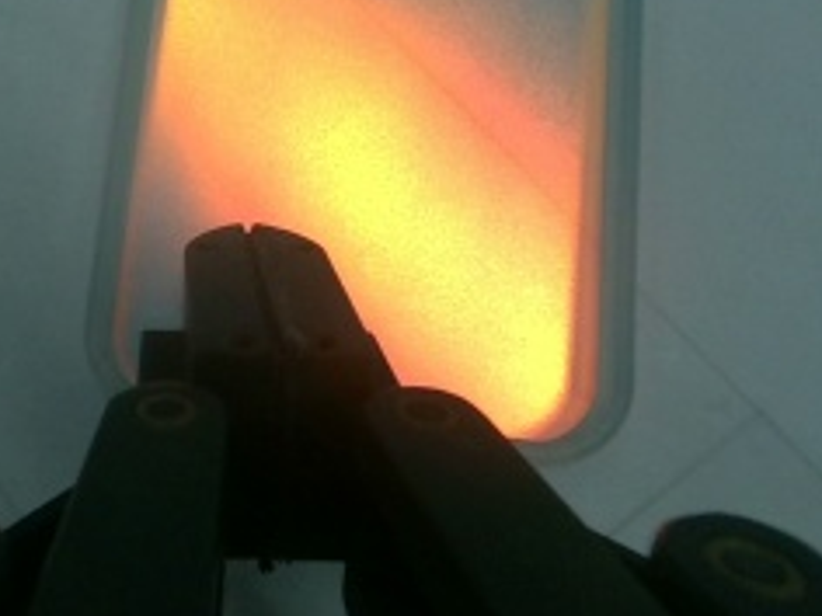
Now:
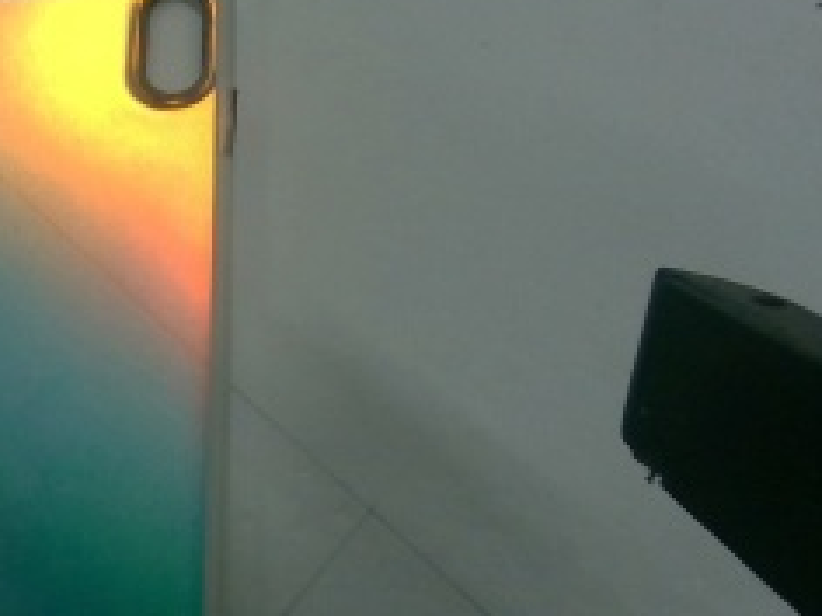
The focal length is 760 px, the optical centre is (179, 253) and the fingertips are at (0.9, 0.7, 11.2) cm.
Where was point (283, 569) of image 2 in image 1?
[633, 468]
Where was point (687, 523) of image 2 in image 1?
out of view
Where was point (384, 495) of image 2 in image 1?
[779, 400]
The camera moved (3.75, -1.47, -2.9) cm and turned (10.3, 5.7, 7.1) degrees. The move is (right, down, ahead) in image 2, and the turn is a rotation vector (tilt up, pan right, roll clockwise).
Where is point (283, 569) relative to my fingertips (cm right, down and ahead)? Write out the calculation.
Match in image 1: (633, 468)
Lens distortion: small
Corrected for the turn = (633, 468) rotated by (-10.3, -5.7, -7.1) degrees = (591, 552)
Shift in x = 591 - 283 = 308 px
Pixels from centre = 591 - 179 = 412 px
Depth = (focal length × move right - pixels from centre × move ahead) / shift = (760 × 3.75 - 412 × (-2.9)) / 308 = (2850 - (-1194.8)) / 308 = 4044.8 / 308 = 13.1 cm
Right of the camera = (x - centre x) × depth / focal length = (283 - 179) × 13.1 / 760 = 1.8 cm
Down from the camera = (y - centre y) × depth / focal length = (569 - 253) × 13.1 / 760 = 5.4 cm
Offset = (right, down, depth) - fingertips = (1.8, 5.4, 13.1) - (0.9, 0.7, 11.2) = (0.9, 4.7, 1.9) cm
Is that point where the fingertips would close? no
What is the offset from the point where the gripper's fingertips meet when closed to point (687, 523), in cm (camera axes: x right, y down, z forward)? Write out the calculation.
Match in image 1: out of view, so can't triangulate
Depth ≈ 13.1 cm
Right of the camera ≈ 8.9 cm
Down from the camera ≈ 4.7 cm
Offset = (right, down, depth) - fingertips = (8.9, 4.7, 13.1) - (0.9, 0.7, 11.2) = (8.0, 4.0, 1.9) cm
Is that point where the fingertips would close? no
